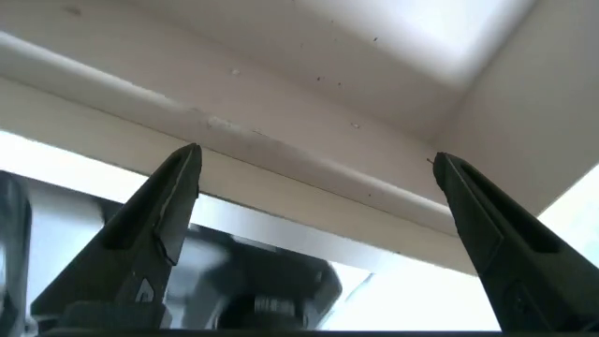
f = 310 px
Now determine: the point at x=466, y=117 or the point at x=571, y=65, which is farther from the camera?
A. the point at x=571, y=65 B. the point at x=466, y=117
Answer: B
Now determine: the point at x=423, y=132 or the point at x=459, y=151, which is farther from the camera?
A. the point at x=459, y=151 B. the point at x=423, y=132
Answer: B
Depth of the point at x=446, y=112 from the viewer?
A. 30.0cm B. 52.1cm
Answer: A
What distance separates the point at x=379, y=57 from the camera?
A. 57.3cm B. 27.3cm C. 13.0cm D. 120.6cm
Answer: B
distance from camera to the point at x=362, y=72?
A. 13.3cm B. 27.8cm C. 58.2cm D. 6.3cm
Answer: B
